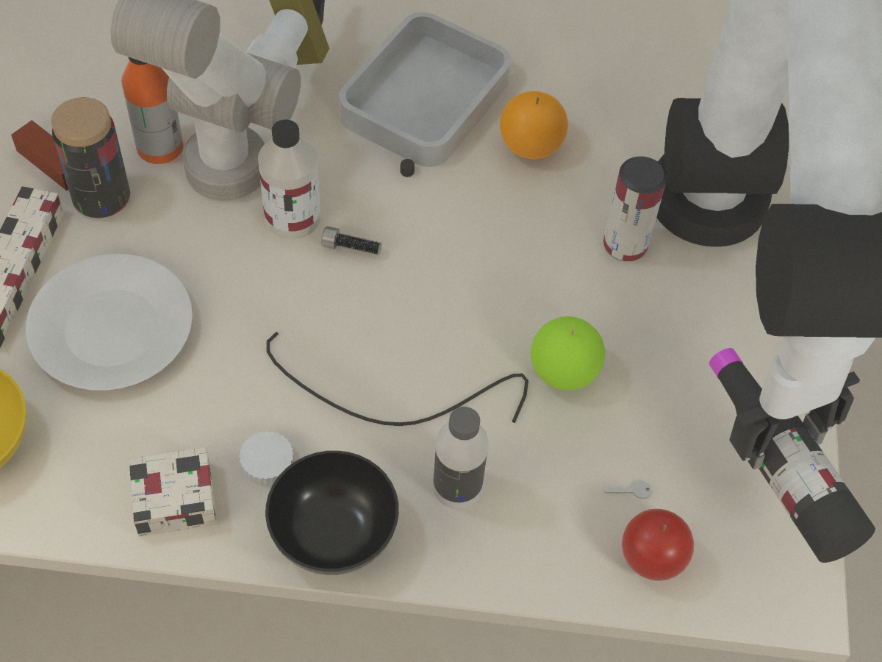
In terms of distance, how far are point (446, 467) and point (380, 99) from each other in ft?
1.878

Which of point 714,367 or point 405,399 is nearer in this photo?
point 714,367

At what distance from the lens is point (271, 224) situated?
1588 millimetres

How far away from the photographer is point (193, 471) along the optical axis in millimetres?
1385

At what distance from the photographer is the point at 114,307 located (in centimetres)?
153.1

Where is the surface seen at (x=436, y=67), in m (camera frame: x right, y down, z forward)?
(-0.006, -0.340, 1.754)

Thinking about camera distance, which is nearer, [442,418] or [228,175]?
[442,418]

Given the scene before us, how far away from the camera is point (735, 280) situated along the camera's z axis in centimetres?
159.0

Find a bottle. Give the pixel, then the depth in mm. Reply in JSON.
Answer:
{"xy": [460, 460], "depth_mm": 1329}

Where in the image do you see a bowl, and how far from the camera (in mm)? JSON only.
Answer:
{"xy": [332, 512], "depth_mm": 1403}

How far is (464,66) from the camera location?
5.763 ft

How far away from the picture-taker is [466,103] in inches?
67.78

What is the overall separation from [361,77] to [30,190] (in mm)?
425

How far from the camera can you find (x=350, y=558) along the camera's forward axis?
1.372 meters

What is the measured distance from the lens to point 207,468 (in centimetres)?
138.8

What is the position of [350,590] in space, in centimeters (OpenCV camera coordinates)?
(-9.1, 25.9, 136.1)

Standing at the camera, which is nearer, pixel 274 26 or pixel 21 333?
pixel 21 333

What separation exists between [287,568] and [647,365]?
0.459m

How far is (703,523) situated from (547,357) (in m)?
0.238
